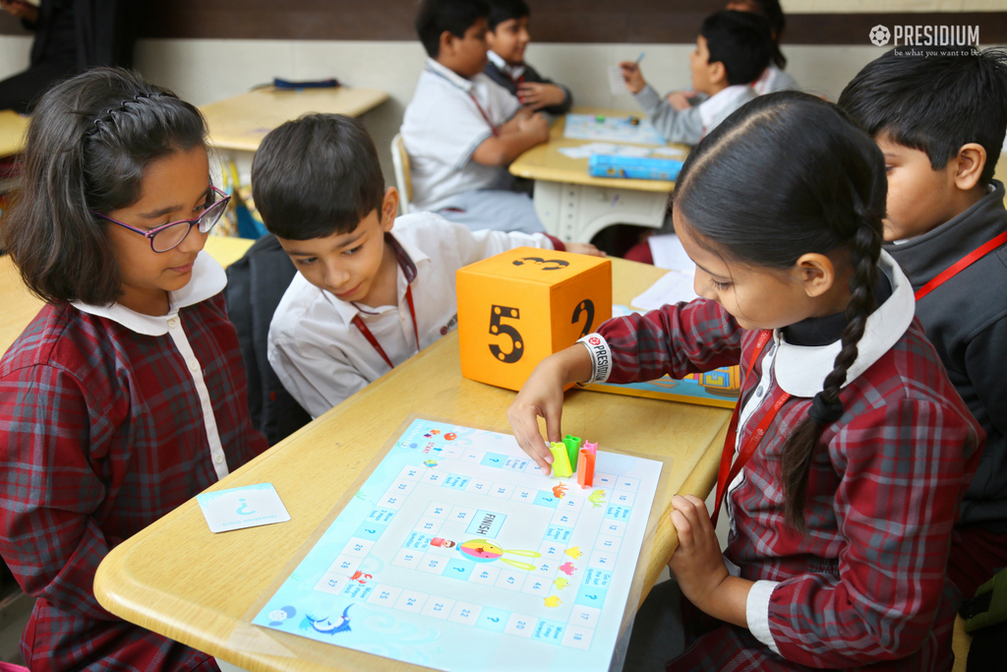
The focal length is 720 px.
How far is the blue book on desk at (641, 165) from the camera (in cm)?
253.7
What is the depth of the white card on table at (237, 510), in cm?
85.6
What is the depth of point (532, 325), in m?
1.142
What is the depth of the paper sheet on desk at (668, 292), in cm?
149.2
